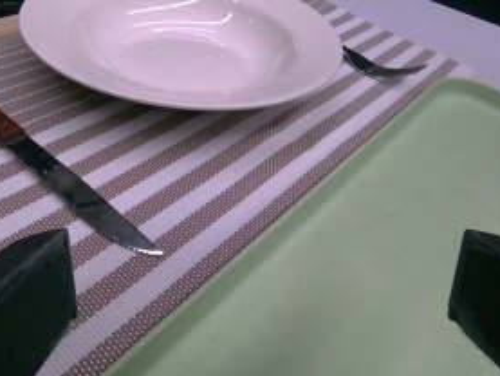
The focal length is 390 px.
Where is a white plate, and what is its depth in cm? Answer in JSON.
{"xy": [199, 55], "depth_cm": 29.0}
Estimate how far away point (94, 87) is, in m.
0.197
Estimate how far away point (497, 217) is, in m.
0.222
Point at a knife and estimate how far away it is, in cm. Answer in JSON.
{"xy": [92, 208], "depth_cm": 18.9}
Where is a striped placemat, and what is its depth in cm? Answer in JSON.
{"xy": [203, 174], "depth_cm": 21.8}
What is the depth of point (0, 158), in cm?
20.5
